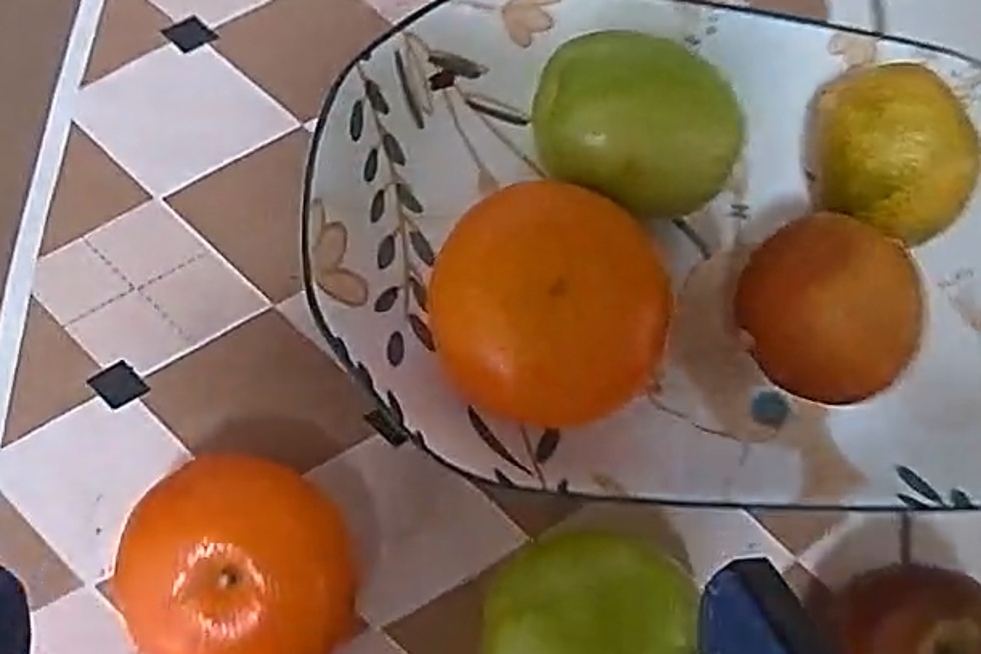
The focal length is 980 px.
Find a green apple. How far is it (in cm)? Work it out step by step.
Location: (633, 116)
Endpoints: (541, 77), (734, 161)
Size in pixels = √((734 − 541)² + (161 − 77)²) = 210 px
Physical size ≈ 5.8 cm
Depth = focal length × physical size / size in pixels = 980 × 5.8 / 210 = 27.1 cm
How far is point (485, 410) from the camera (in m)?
0.270
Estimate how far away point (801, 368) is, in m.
0.244
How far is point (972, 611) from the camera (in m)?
0.215
